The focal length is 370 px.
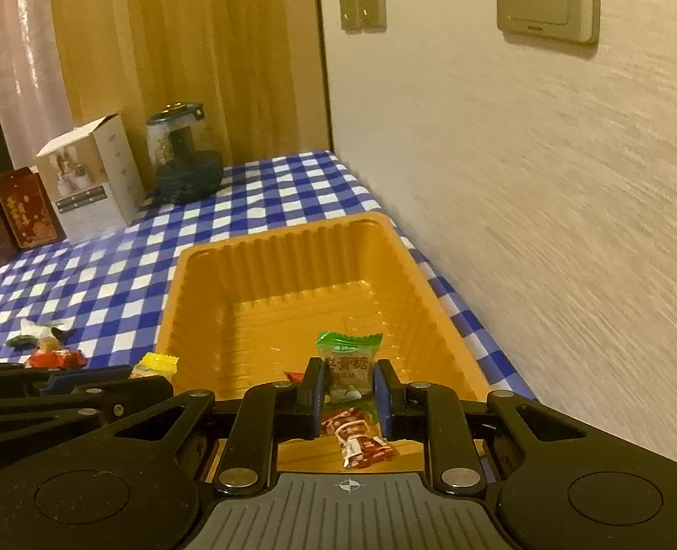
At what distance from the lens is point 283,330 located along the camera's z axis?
0.353 meters

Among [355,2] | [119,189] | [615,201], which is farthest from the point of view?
[119,189]

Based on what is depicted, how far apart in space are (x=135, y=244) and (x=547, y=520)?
0.605 m

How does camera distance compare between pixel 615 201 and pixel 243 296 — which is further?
pixel 243 296

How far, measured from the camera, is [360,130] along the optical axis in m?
0.564

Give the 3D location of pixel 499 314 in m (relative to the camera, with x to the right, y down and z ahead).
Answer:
(0.136, 0.034, 0.302)

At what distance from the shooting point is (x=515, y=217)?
0.254m

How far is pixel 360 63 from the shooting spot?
0.481 metres

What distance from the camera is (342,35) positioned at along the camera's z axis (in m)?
0.522

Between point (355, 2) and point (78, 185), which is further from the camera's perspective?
point (78, 185)

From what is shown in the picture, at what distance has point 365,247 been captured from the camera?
15.09 inches

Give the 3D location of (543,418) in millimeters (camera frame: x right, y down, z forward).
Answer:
(47, 33, 75)

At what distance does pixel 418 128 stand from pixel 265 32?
0.422 m

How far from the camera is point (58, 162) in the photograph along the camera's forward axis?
1.564 feet

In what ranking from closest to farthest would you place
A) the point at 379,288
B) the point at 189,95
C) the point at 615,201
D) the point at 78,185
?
the point at 615,201
the point at 379,288
the point at 78,185
the point at 189,95

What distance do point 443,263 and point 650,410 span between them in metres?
0.265

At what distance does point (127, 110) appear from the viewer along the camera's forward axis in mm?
587

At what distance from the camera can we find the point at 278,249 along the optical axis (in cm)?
37.5

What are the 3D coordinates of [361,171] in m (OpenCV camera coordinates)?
(0.037, -0.169, 0.606)

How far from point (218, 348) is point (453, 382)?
213 millimetres

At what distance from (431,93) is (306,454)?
0.327 metres

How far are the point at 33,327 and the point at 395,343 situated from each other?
0.438 metres

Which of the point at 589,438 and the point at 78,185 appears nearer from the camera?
the point at 589,438
